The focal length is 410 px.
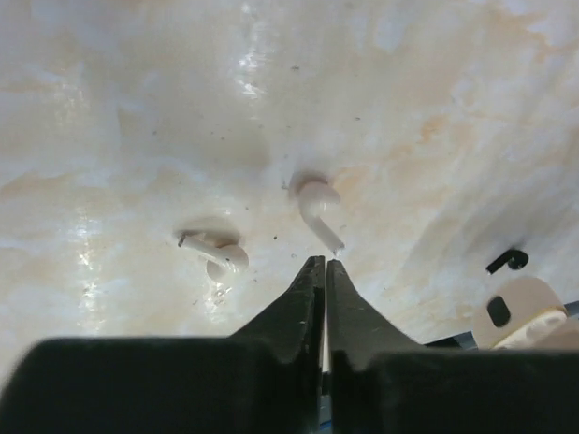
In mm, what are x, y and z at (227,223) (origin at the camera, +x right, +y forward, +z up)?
(-26, 174, -3)

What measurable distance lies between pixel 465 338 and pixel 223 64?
1.194 feet

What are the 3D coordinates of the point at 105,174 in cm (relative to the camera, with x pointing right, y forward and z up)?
(-6.1, 14.0, 1.4)

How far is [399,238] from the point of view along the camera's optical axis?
229mm

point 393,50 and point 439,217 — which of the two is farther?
point 439,217

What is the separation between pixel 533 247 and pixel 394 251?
152 millimetres

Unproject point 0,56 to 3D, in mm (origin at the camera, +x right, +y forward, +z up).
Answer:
(-73, 109, 41)

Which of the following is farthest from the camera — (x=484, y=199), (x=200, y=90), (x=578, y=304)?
(x=578, y=304)

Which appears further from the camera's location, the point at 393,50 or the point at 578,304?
the point at 578,304

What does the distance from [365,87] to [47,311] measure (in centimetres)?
15.6

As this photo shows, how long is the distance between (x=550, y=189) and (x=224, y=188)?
22.3cm

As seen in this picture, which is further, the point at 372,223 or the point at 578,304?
the point at 578,304

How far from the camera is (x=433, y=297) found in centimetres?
29.7

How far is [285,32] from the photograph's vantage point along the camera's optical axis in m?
0.13

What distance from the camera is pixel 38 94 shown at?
11.7 cm

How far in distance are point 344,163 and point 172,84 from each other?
79mm

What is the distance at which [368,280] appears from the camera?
24.6 cm

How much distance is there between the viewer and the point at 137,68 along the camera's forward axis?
0.12 metres

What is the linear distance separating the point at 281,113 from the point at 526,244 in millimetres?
247

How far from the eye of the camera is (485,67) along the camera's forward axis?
0.17m

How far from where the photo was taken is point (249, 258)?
0.19m

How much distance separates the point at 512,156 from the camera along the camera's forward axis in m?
0.22

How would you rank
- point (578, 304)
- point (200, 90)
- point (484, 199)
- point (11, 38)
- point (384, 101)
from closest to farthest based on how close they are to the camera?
point (11, 38)
point (200, 90)
point (384, 101)
point (484, 199)
point (578, 304)
